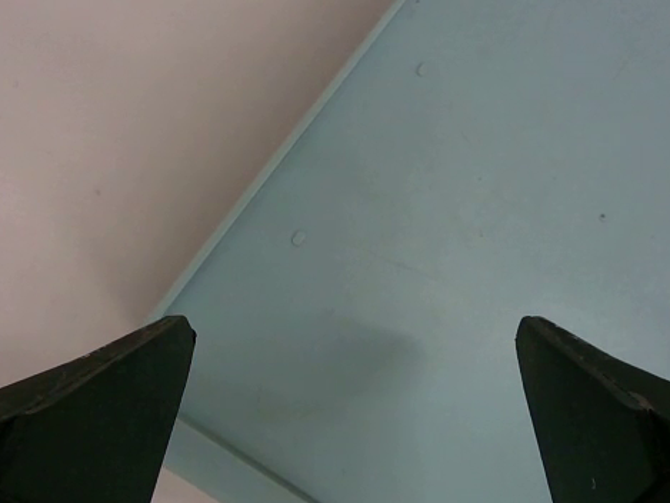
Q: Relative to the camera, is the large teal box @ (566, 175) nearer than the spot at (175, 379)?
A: no
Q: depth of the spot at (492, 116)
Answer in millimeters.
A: ~212 millimeters
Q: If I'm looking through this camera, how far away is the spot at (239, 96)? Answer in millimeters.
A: ~365 millimeters
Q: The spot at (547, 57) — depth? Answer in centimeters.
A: ~21.9 centimeters
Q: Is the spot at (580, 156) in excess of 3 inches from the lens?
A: yes
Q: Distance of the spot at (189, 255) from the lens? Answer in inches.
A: ~13.6 inches
